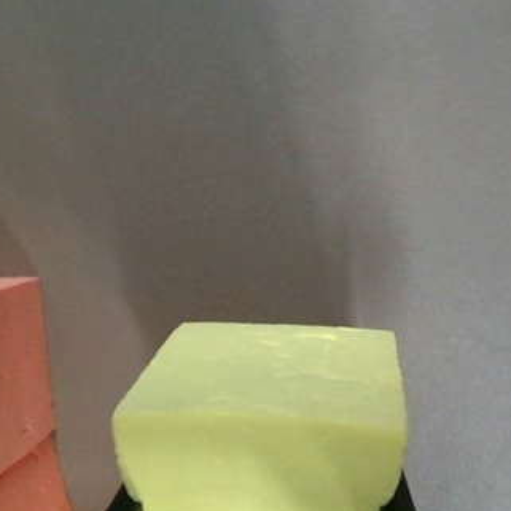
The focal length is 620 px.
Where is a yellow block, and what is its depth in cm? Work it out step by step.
Position in the image: (261, 433)
Endpoints: (123, 478), (398, 478)
Span in pixels = 398 - 123 = 275 px
True span ≈ 5.6 cm
Distance from the camera = focal length × true span / span in pixels = 620 × 5.6 / 275 = 12.6 cm
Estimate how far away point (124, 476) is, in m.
0.128
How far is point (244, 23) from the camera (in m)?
0.210
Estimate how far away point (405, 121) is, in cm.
21.0
